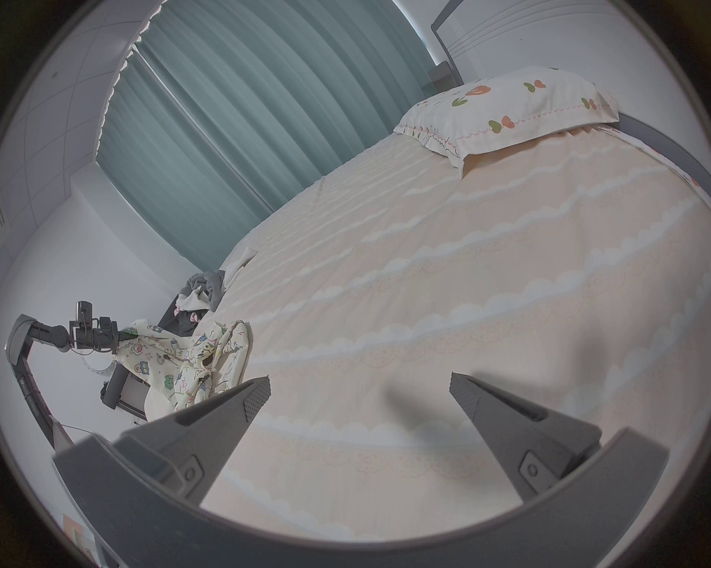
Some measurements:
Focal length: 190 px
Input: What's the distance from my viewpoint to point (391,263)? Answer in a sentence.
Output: That's 206 millimetres.
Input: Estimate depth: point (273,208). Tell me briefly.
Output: Approximately 1560 millimetres.
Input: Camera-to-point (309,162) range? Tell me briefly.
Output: 1272 millimetres.
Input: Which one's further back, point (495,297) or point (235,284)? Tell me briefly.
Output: Point (235,284).
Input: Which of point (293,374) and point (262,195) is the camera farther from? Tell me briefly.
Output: Probably point (262,195).
